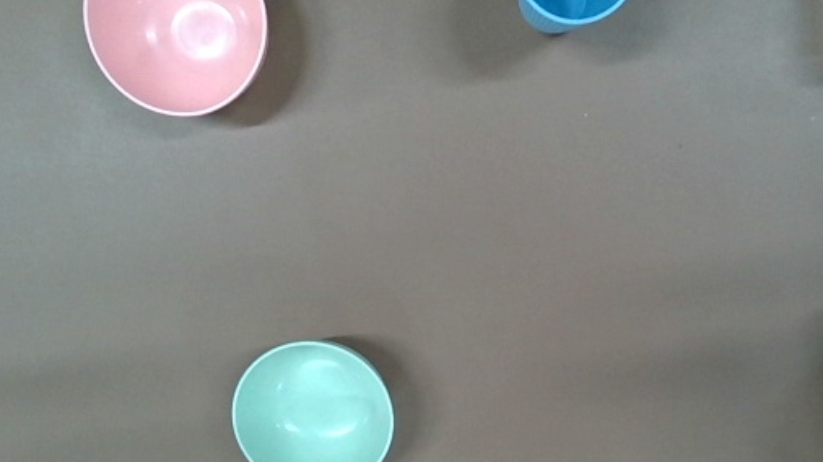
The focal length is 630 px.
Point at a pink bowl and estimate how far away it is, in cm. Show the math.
Position in the image: (174, 10)
Edge pixels: (85, 17), (265, 17)
Span in the image = 265 - 85 = 180 px
True span ≈ 13.5 cm
Depth = focal length * true span / span in the image = 630 * 13.5 / 180 = 47.2 cm
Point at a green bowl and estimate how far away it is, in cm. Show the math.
Position in the image: (311, 410)
Edge pixels: (233, 418), (392, 418)
Span in the image = 392 - 233 = 159 px
True span ≈ 13.5 cm
Depth = focal length * true span / span in the image = 630 * 13.5 / 159 = 53.5 cm
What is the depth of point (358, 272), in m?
0.556
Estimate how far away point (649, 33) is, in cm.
51.3
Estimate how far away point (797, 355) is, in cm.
56.4
